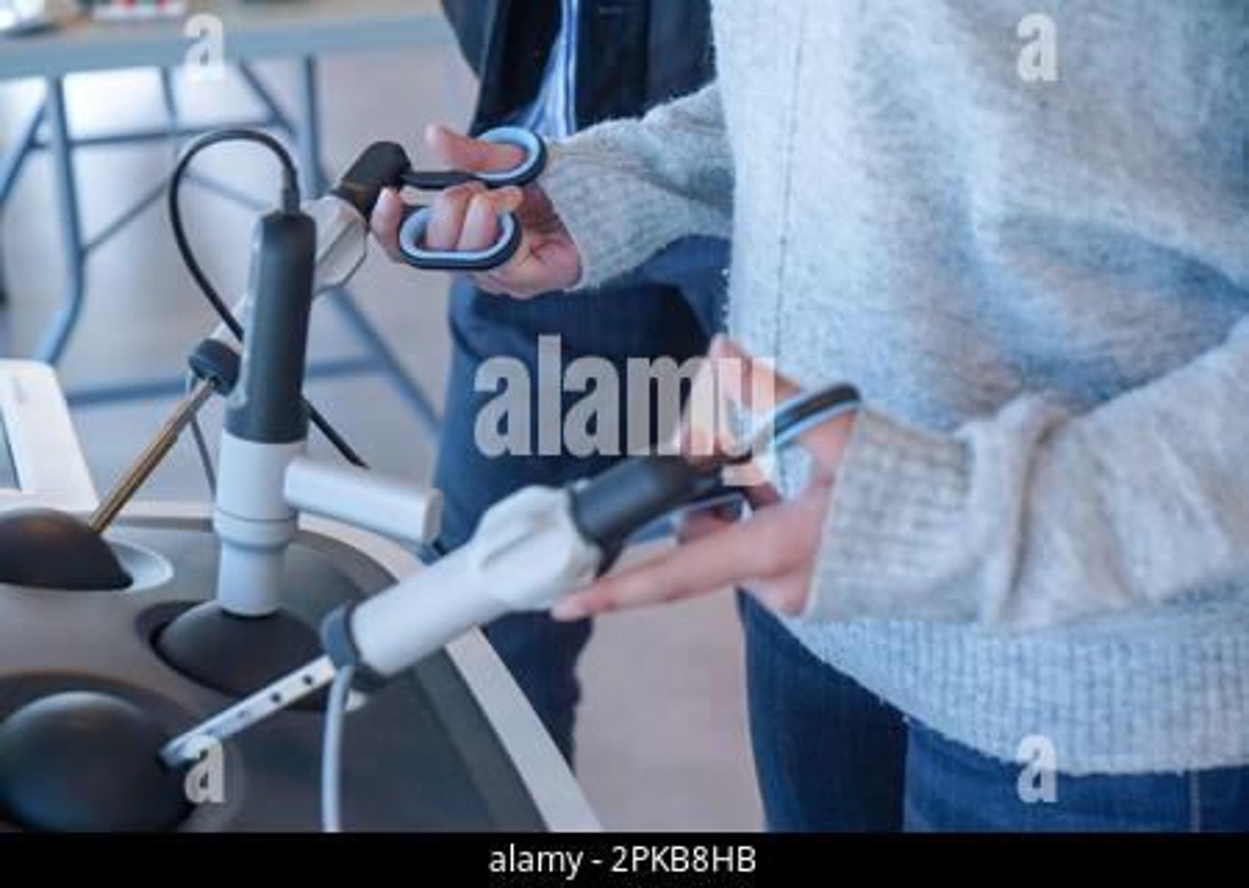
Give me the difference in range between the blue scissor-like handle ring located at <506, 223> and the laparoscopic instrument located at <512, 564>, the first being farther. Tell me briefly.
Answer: Roughly 0.35 m farther from the camera.
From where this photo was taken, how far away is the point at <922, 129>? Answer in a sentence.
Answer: It's roughly 1.45 m from the lens.
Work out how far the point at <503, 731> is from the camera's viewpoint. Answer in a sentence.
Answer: I'd estimate 1.44 m.
